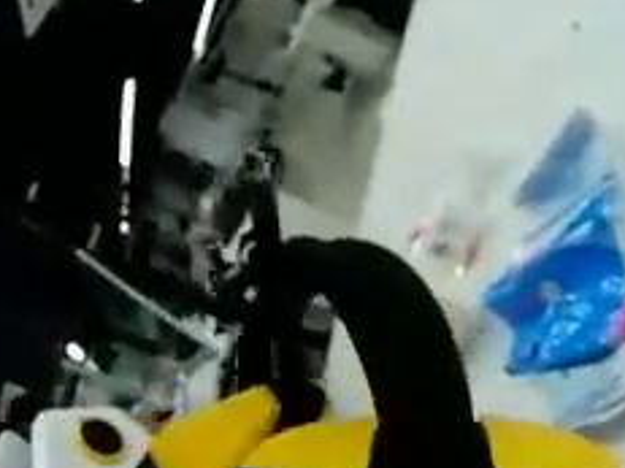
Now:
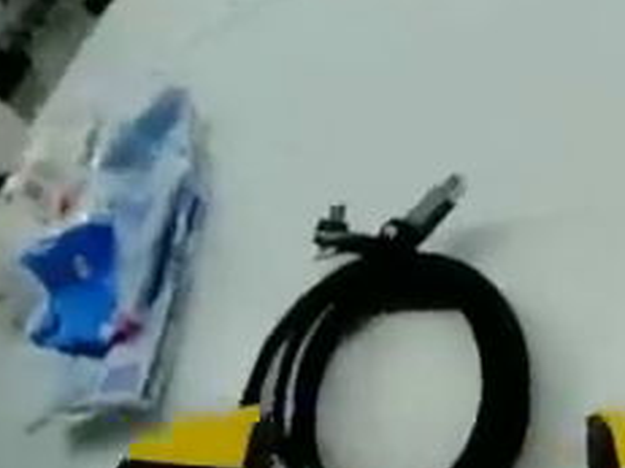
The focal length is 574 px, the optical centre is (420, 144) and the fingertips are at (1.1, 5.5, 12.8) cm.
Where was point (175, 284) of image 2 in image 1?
out of view
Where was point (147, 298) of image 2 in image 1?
out of view
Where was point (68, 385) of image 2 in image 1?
[571, 397]
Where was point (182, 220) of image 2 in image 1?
out of view
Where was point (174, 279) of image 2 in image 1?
out of view
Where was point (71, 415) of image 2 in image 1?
[600, 415]
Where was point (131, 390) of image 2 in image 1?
out of view
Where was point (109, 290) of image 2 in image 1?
[600, 297]
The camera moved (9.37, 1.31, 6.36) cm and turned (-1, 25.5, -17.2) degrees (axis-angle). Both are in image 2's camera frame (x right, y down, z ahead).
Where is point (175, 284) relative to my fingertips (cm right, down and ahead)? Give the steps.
Same point in image 1: out of view, so can't triangulate
Estimated depth ≈ 25.6 cm
Right of the camera ≈ -12.0 cm
Down from the camera ≈ 6.8 cm
From the fingertips = (right, down, depth) − fingertips = (-12.0, 6.8, 25.6) − (1.1, 5.5, 12.8) = (-13.1, 1.3, 12.8) cm
Between the fingers? no
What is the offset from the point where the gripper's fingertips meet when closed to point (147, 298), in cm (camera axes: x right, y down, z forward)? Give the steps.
Same point in image 1: out of view, so can't triangulate
Estimated depth ≈ 24.6 cm
Right of the camera ≈ -13.1 cm
Down from the camera ≈ 7.4 cm
From the fingertips = (right, down, depth) − fingertips = (-13.1, 7.4, 24.6) − (1.1, 5.5, 12.8) = (-14.2, 1.9, 11.8) cm
Between the fingers? no
